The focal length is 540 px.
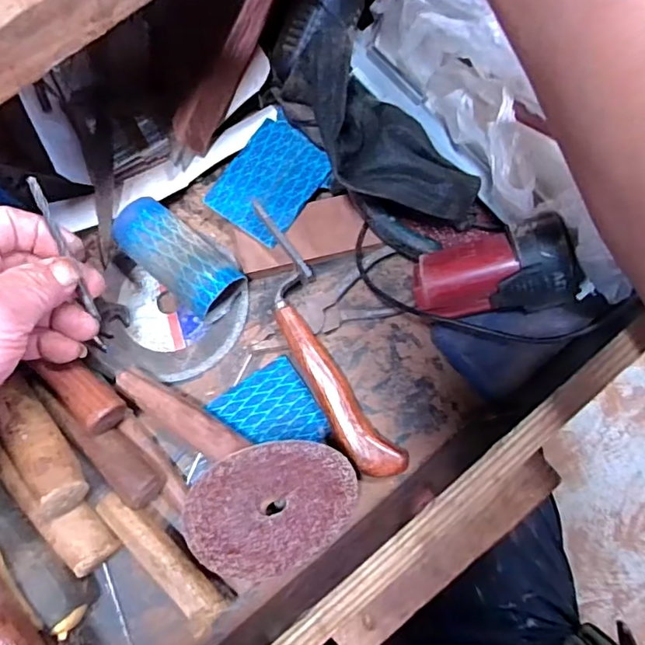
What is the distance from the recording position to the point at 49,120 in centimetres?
37.0

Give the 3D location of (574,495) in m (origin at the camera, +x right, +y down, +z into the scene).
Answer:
(0.385, 0.264, 0.824)

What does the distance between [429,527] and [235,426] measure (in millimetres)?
151

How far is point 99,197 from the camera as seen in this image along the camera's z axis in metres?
0.365

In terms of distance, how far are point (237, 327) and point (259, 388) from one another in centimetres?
4.4

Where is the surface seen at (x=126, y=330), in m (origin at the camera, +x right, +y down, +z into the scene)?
(-0.129, 0.005, 0.355)

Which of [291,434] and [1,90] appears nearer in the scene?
[1,90]

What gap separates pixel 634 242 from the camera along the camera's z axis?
7.56 inches

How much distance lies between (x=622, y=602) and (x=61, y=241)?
883 millimetres

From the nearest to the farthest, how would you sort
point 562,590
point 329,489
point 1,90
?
1. point 1,90
2. point 329,489
3. point 562,590

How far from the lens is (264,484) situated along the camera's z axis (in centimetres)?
29.3

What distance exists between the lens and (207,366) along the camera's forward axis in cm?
35.0

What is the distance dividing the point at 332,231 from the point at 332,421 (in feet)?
0.407

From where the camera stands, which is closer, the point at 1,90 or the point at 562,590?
the point at 1,90

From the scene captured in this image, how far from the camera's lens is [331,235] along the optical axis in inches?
14.00

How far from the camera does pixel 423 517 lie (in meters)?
0.228

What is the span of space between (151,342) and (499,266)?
221 mm

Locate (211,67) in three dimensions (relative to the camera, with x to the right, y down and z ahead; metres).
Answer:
(-0.071, -0.163, 0.345)

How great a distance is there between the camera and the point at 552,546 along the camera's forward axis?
0.515 metres

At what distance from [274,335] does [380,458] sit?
0.333ft

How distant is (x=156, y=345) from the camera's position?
1.158ft

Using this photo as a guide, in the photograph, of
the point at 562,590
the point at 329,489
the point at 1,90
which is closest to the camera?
the point at 1,90

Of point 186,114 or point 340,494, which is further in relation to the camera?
point 186,114
